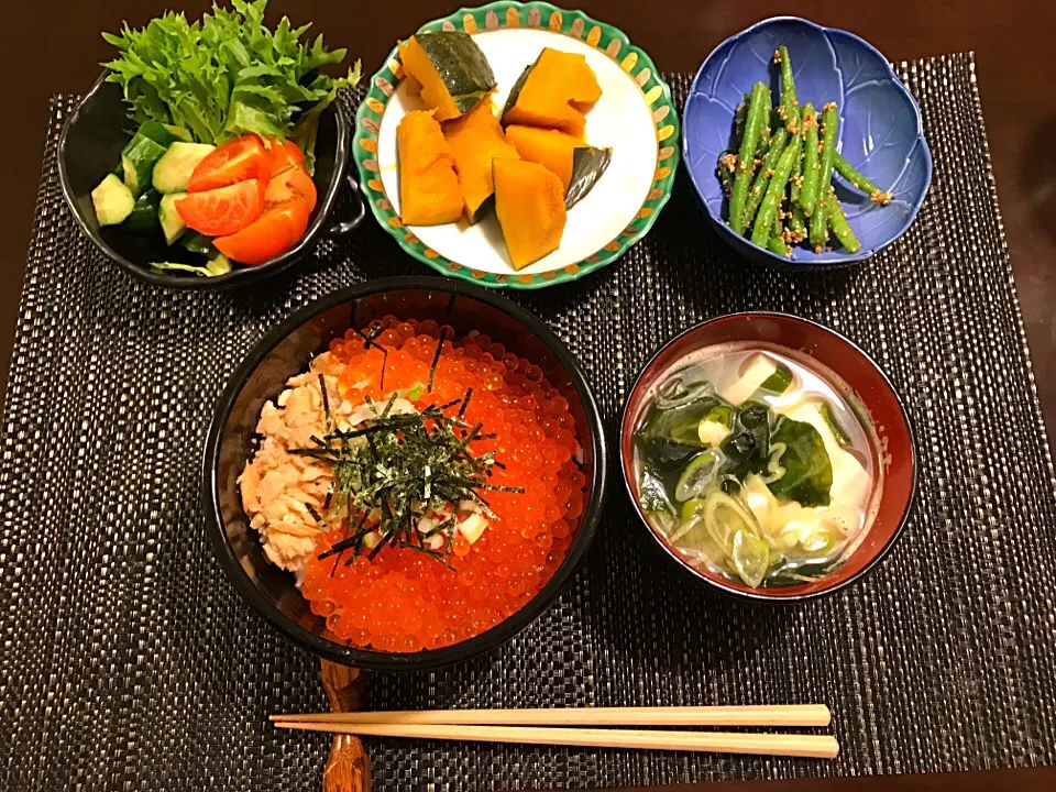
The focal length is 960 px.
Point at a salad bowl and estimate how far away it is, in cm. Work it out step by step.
Position in the image: (138, 251)
Endpoints: (58, 172), (362, 218)
Apparent size = √((362 - 58)² + (218 - 172)²) = 307 px
Real size ≈ 12.7 cm
Distance from the camera = focal length × real size / apparent size = 960 × 12.7 / 307 = 39.7 cm
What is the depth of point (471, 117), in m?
0.413
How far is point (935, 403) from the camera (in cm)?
41.3
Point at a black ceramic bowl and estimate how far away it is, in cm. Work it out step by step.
Position in the image: (295, 361)
Endpoints: (226, 569), (542, 325)
Apparent size = √((542 - 226)² + (569 - 325)²) = 399 px
Real size ≈ 14.1 cm
Distance from the camera = focal length × real size / apparent size = 960 × 14.1 / 399 = 33.9 cm
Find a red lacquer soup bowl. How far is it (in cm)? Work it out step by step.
Position in the image: (867, 398)
Endpoints: (678, 337), (900, 528)
Apparent size = √((900 - 678)² + (528 - 337)²) = 293 px
Real size ≈ 11.2 cm
Distance from the camera = focal length × real size / apparent size = 960 × 11.2 / 293 = 36.7 cm
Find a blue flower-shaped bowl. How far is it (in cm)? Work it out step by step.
Position in the image: (860, 129)
Endpoints: (706, 61), (922, 199)
Apparent size = √((922 - 706)² + (199 - 61)²) = 256 px
Real size ≈ 11.6 cm
Distance from the camera = focal length × real size / apparent size = 960 × 11.6 / 256 = 43.5 cm
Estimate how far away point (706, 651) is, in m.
0.377
